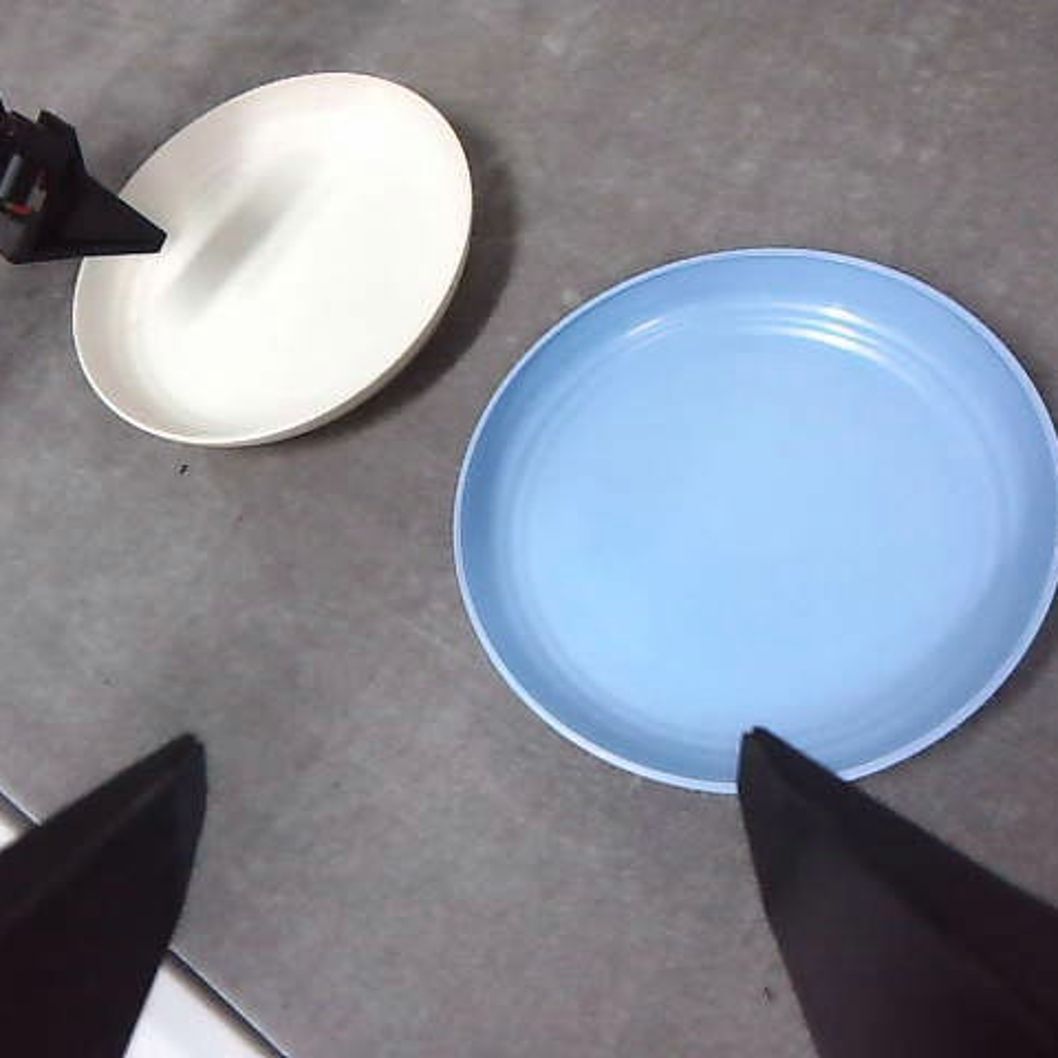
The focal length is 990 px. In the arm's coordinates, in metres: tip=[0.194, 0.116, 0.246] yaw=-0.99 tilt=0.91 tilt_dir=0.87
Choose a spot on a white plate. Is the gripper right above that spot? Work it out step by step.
White plate: at (281, 254)
Where the gripper would land: (717, 940)
Gap right in the picture ≈ -0.170 m
Gap up in the picture ≈ 0.306 m
Picture right, in the arm's axes = (cos(yaw), sin(yaw)) = (cos(-0.99), sin(-0.99)) = (0.549, -0.836)
Picture up, in the arm's axes = (-sin(yaw), cos(yaw)) = (0.836, 0.549)
Move = gap right × picture right + gap up × picture up = -0.170 × (0.549, -0.836) + 0.306 × (0.836, 0.549) = (0.162, 0.310) m
New position = tip + move = (0.194, 0.116) + (0.162, 0.310) = (0.356, 0.426) m
Length of the move = √(0.162² + 0.310²) = 0.350 m
Lined up (within 0.02 m)? 0.350 ≥ 0.02, so no
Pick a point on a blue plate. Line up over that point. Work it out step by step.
Blue plate: at (763, 508)
Where the gripper would land: (717, 940)
Gap right in the picture ≈ 0.032 m
Gap up in the picture ≈ 0.140 m
Picture right, in the arm's axes = (cos(yaw), sin(yaw)) = (cos(-0.99), sin(-0.99)) = (0.549, -0.836)
Picture up, in the arm's axes = (-sin(yaw), cos(yaw)) = (0.836, 0.549)
Move = gap right × picture right + gap up × picture up = 0.032 × (0.549, -0.836) + 0.140 × (0.836, 0.549) = (0.135, 0.050) m
New position = tip + move = (0.194, 0.116) + (0.135, 0.050) = (0.329, 0.166) m
Length of the move = √(0.135² + 0.050²) = 0.144 m
Already lined up (within 0.02 m)? 0.144 ≥ 0.02, so no
